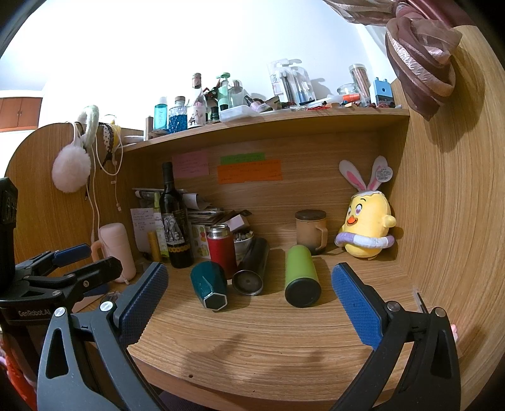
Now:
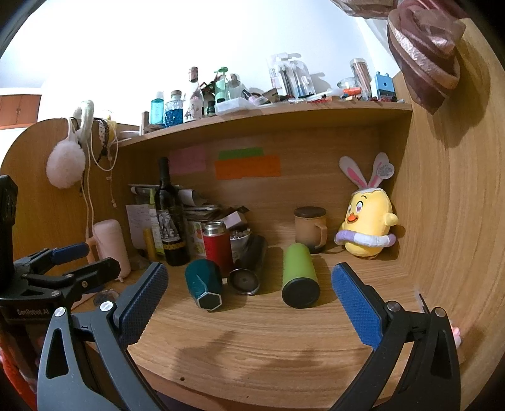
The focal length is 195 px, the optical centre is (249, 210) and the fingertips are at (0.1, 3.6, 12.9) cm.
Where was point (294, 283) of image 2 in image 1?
[296, 284]
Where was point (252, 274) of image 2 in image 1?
[256, 275]
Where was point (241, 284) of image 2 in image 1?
[244, 285]
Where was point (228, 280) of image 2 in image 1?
[233, 281]
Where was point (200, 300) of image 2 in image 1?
[206, 300]
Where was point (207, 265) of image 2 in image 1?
[212, 267]
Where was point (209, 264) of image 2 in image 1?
[214, 266]
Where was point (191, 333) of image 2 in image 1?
[197, 332]
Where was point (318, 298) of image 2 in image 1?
[319, 298]
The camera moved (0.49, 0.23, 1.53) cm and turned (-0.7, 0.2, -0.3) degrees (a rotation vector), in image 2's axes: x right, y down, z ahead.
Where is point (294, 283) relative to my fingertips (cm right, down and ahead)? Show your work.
Same point in image 1: (296, 284)
Lens distortion: small
With the camera's turn undone = (296, 284) rotated by (0.7, -0.2, 0.3) degrees = (295, 281)
Shift in y = 281 - 283 = -2 px, too small to triangulate
Estimated depth ≈ 29.7 cm
Right of the camera ≈ 7.4 cm
Down from the camera ≈ 11.9 cm
From the fingertips = (right, down, depth) - fingertips = (7.4, 11.9, 29.7) - (0.1, 3.6, 12.9) = (7.3, 8.3, 16.8) cm
Between the fingers? no
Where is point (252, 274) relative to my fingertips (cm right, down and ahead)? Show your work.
Same point in image 1: (256, 275)
Lens distortion: small
With the camera's turn undone = (256, 275) rotated by (0.7, -0.2, 0.3) degrees = (255, 272)
Shift in x = 255 - 252 = 3 px, too small to triangulate
Estimated depth ≈ 35.6 cm
Right of the camera ≈ 0.7 cm
Down from the camera ≈ 12.1 cm
From the fingertips = (right, down, depth) - fingertips = (0.7, 12.1, 35.6) - (0.1, 3.6, 12.9) = (0.6, 8.5, 22.7) cm
Between the fingers? no
